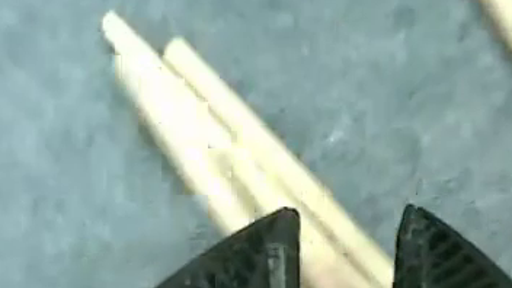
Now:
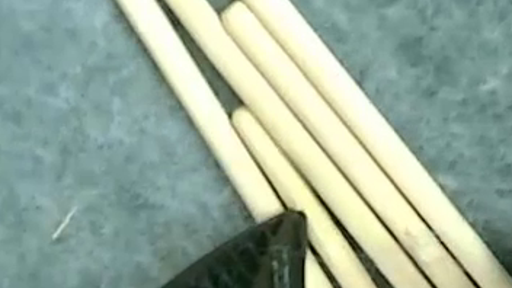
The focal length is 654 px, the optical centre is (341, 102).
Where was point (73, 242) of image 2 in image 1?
out of view
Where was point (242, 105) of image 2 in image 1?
moved
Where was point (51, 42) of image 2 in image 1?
[2, 180]
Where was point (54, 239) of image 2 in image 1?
out of view
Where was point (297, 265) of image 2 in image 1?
on the gripper
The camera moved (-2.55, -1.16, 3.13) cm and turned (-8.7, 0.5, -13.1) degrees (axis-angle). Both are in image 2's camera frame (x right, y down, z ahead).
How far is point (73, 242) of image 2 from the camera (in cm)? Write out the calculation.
Same point in image 1: out of view, so can't triangulate
Depth by eye ≈ 12.5 cm
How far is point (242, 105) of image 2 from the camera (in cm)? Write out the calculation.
Same point in image 1: it moved, so can't triangulate
Depth by eye ≈ 11.6 cm
